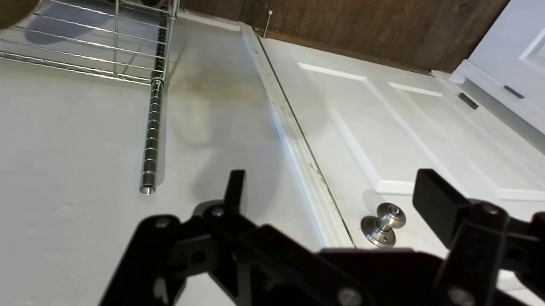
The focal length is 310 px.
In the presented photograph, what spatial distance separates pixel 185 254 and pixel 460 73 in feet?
5.065

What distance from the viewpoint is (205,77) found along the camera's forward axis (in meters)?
0.623

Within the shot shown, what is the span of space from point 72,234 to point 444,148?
0.730 meters

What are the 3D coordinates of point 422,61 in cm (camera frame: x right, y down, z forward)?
(59.9, -37.5, 126.8)

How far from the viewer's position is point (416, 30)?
1.171 m

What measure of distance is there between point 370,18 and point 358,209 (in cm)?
87.2

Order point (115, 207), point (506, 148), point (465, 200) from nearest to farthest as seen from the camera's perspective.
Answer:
point (465, 200) < point (115, 207) < point (506, 148)

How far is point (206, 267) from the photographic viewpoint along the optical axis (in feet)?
0.385

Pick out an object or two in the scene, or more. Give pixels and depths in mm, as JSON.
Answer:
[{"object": "wall", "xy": [76, 170], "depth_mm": 357}]

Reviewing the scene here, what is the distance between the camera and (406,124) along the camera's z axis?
762 mm

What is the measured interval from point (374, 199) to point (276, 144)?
183 millimetres

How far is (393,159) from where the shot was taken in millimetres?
612

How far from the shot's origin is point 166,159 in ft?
1.356

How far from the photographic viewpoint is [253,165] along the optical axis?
1.518 feet

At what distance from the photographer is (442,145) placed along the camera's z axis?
2.423 feet

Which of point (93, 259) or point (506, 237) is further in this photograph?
point (93, 259)

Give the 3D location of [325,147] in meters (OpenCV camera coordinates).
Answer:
(0.093, -0.013, 0.571)

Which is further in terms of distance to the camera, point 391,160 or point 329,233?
point 391,160
